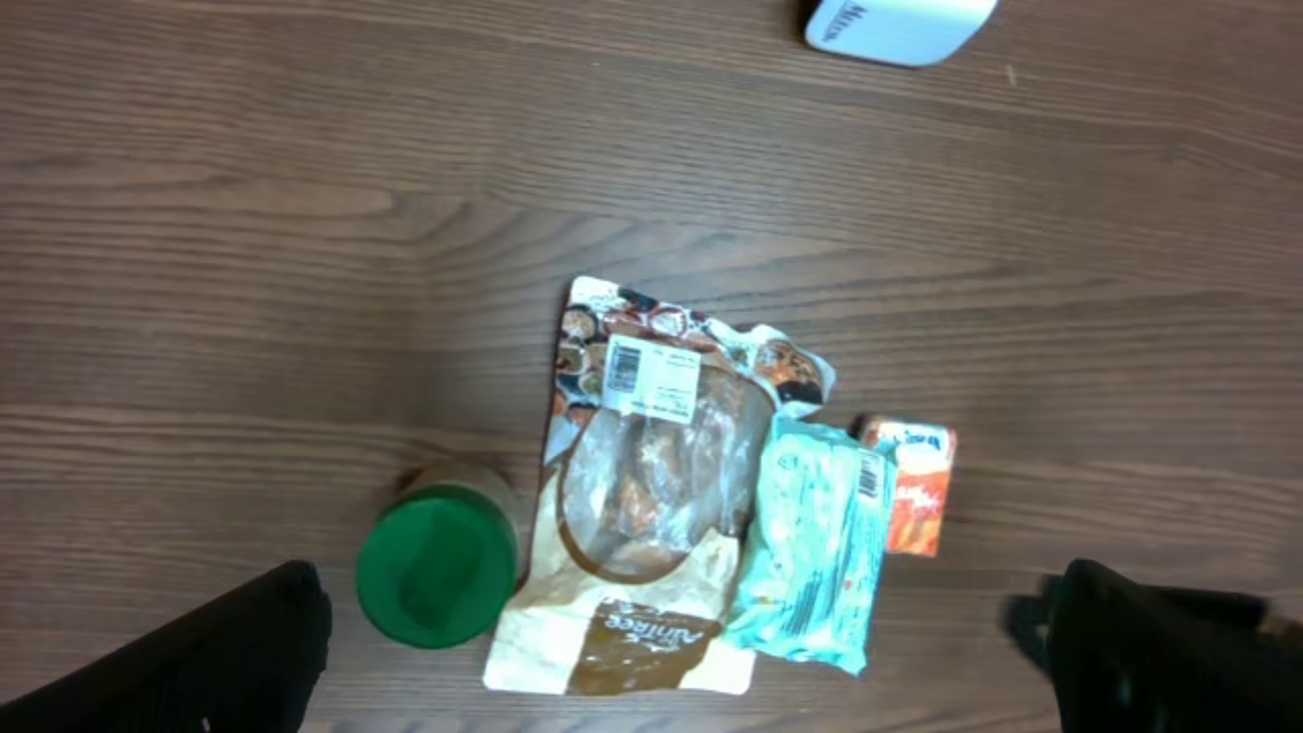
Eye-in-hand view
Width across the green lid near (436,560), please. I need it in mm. 64 mm
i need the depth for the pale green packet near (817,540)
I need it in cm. 34.6 cm
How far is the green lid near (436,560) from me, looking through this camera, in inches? 10.9 in
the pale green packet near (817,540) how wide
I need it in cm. 7.0 cm
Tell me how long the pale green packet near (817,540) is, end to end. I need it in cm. 12.3 cm
